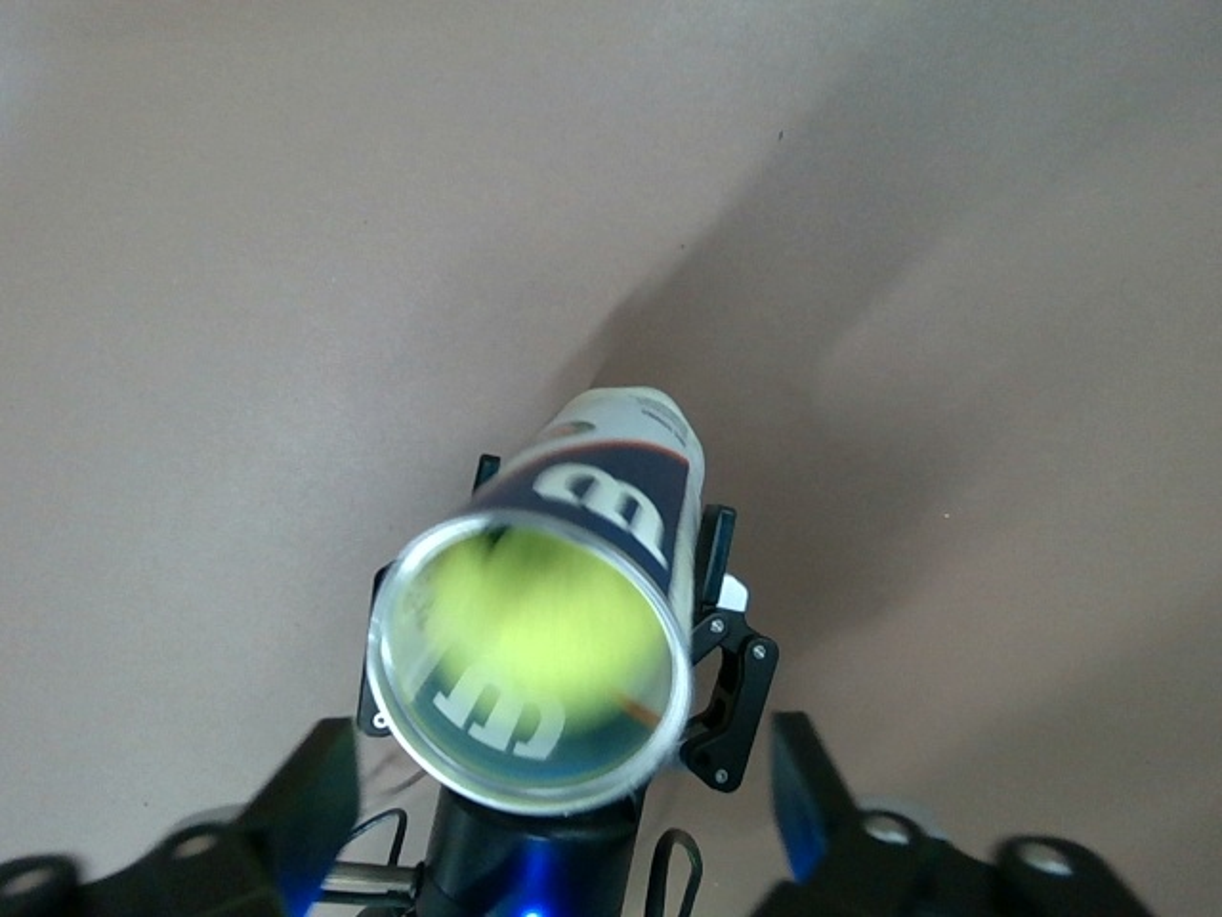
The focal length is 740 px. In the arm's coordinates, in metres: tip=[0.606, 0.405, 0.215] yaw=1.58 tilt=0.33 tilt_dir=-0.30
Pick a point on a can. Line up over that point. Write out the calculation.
Can: pixel (608, 482)
Where the gripper would land: (567, 730)
Offset right in the image ≈ 0.005 m
Offset up in the image ≈ 0.041 m
Image right, in the arm's axes = (cos(yaw), sin(yaw)) = (cos(1.58), sin(1.58)) = (-0.009, 1.000)
Image up, in the arm's axes = (-sin(yaw), cos(yaw)) = (-1.000, -0.009)
Move = offset right × image right + offset up × image up = 0.005 × (-0.009, 1.000) + 0.041 × (-1.000, -0.009) = (-0.041, 0.005) m
New position = tip + move = (0.606, 0.405) + (-0.041, 0.005) = (0.565, 0.410) m
Distance to move = √((-0.041)² + 0.005²) = 0.041 m
Lined up already (within 0.02 m)? 0.041 ≥ 0.02, so no
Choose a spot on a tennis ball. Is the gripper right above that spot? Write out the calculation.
Tennis ball: pixel (527, 606)
Where the gripper would land: (567, 730)
Offset right in the image ≈ -0.013 m
Offset up in the image ≈ 0.013 m
Image right, in the arm's axes = (cos(yaw), sin(yaw)) = (cos(1.58), sin(1.58)) = (-0.009, 1.000)
Image up, in the arm's axes = (-sin(yaw), cos(yaw)) = (-1.000, -0.009)
Move = offset right × image right + offset up × image up = -0.013 × (-0.009, 1.000) + 0.013 × (-1.000, -0.009) = (-0.013, -0.013) m
New position = tip + move = (0.606, 0.405) + (-0.013, -0.013) = (0.593, 0.392) m
Distance to move = √((-0.013)² + (-0.013)²) = 0.018 m
Lined up (within 0.02 m)? 0.018 < 0.02, so yes
